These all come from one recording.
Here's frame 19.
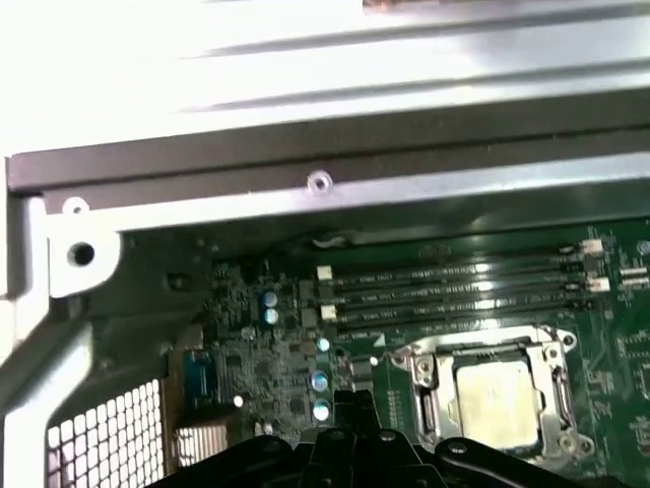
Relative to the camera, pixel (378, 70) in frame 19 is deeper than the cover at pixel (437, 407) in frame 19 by 52 mm.
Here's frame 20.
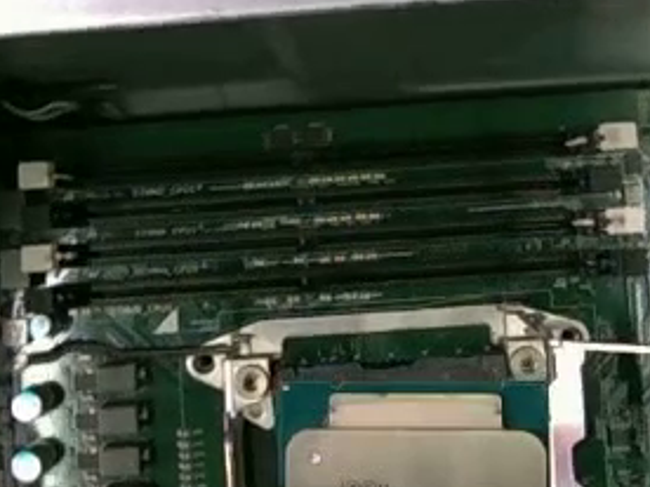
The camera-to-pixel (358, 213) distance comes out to 240 mm.
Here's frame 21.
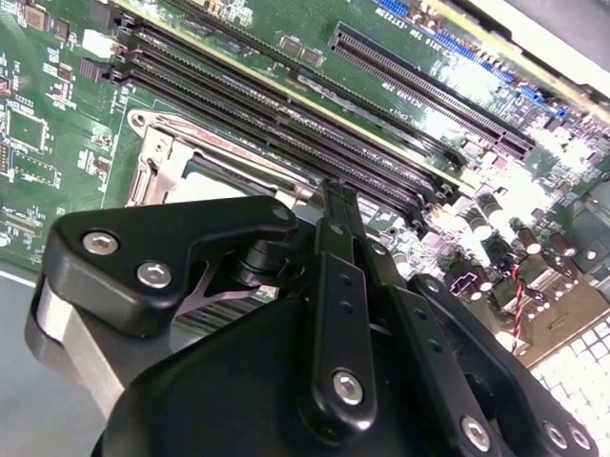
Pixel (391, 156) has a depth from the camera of 158 mm.
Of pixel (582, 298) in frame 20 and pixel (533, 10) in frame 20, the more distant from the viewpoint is pixel (582, 298) in frame 20.
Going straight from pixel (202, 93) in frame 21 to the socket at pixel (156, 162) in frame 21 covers 39 mm.
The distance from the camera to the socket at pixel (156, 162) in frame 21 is 169 mm.
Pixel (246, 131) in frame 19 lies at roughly 81 mm from the camera.
